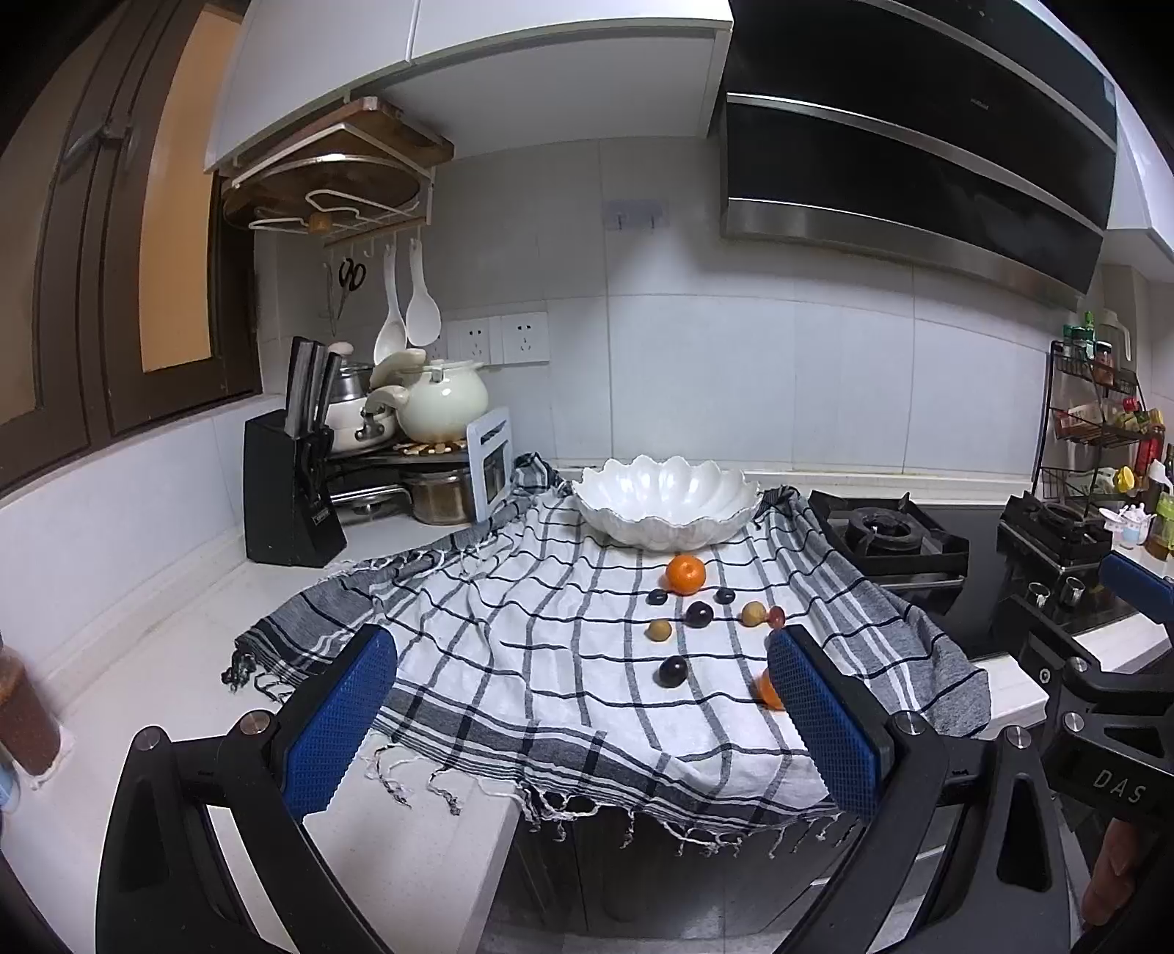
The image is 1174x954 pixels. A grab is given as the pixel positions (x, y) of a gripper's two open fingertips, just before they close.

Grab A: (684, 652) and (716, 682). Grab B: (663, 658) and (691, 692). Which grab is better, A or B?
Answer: B

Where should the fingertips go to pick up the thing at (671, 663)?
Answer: [[652, 657], [697, 697]]

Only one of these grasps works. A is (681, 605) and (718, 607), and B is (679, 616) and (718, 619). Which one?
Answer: B

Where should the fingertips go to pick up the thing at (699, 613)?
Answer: [[668, 612], [729, 627]]

